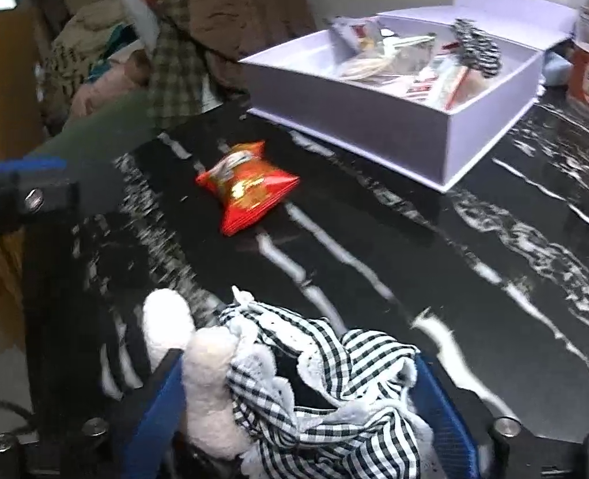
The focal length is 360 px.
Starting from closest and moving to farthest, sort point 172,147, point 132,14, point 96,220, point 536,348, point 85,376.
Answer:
point 536,348, point 85,376, point 96,220, point 172,147, point 132,14

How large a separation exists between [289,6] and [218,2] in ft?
0.674

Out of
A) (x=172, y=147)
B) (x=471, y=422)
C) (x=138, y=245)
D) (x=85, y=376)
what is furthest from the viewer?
(x=172, y=147)

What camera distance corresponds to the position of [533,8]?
38.1cm

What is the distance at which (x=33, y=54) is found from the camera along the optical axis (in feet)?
3.001

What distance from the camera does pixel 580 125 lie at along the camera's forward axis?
263 mm

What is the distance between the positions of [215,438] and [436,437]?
70mm

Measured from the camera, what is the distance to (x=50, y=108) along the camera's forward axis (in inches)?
65.25

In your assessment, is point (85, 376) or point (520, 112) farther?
point (520, 112)

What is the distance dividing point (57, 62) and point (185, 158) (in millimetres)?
1906

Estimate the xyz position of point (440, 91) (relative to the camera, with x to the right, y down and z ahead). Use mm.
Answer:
(122, -127, 265)

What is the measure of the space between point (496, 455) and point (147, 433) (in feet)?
0.275

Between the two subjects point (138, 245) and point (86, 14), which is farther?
point (86, 14)

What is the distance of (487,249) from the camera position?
182 mm

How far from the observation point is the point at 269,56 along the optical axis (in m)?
0.326

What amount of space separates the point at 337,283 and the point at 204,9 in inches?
30.58

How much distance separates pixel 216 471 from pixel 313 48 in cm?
39.2

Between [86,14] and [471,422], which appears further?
[86,14]

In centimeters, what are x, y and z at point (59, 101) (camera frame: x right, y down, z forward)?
(-132.5, -79.8, 157.7)

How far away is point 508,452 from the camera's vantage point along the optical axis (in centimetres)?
5.7

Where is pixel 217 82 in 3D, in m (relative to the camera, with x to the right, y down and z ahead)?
(-0.183, -0.374, 0.774)

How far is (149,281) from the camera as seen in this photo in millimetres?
210

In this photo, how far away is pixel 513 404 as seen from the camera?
12.2cm
